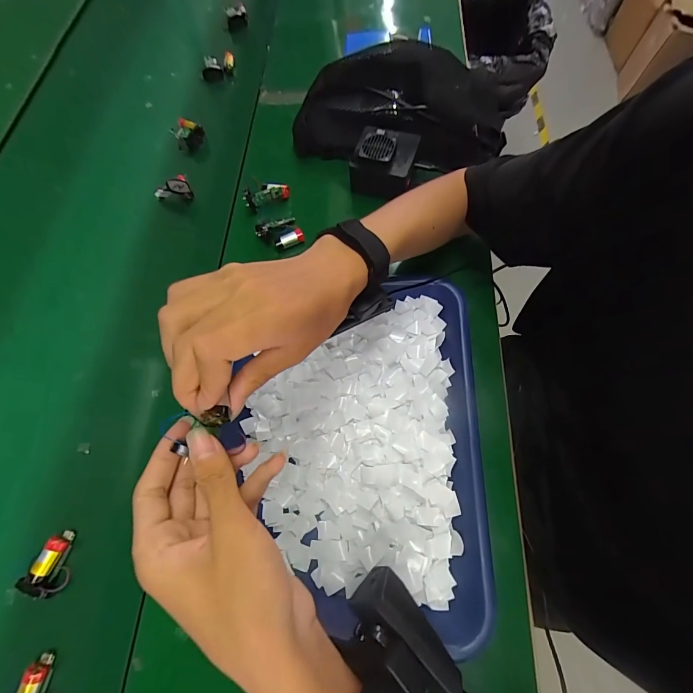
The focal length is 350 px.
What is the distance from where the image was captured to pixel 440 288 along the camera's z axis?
0.380m

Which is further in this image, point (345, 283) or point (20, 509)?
point (20, 509)

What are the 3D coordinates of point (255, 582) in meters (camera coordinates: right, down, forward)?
(-0.044, 0.114, 0.166)

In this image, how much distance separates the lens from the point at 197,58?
0.749m

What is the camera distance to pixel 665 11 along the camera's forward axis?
1.401 metres

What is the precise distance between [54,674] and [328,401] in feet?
1.100

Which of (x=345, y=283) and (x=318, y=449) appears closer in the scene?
(x=345, y=283)

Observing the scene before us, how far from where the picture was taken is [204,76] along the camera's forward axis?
59.0 centimetres

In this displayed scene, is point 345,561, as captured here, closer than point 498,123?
Yes

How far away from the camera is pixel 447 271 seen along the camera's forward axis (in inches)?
14.97

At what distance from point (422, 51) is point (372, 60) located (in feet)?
0.239

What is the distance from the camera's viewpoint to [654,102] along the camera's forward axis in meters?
0.215

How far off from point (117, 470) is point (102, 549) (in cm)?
8.2

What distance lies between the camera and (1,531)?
352 mm

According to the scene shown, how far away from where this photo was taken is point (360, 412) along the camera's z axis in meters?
0.350

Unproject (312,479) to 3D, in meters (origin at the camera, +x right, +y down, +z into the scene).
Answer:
(-0.032, 0.127, 0.330)

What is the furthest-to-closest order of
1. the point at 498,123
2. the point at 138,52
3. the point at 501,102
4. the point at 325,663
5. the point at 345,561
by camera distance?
1. the point at 498,123
2. the point at 501,102
3. the point at 138,52
4. the point at 345,561
5. the point at 325,663

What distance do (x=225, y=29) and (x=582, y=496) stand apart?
0.906 m

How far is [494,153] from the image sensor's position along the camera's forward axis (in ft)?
1.604

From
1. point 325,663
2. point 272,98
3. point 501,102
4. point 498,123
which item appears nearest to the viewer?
point 325,663

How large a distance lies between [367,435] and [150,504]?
19.6 centimetres

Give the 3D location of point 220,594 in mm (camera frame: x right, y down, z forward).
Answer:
(-59, 115, 160)

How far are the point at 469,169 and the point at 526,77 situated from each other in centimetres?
80.8
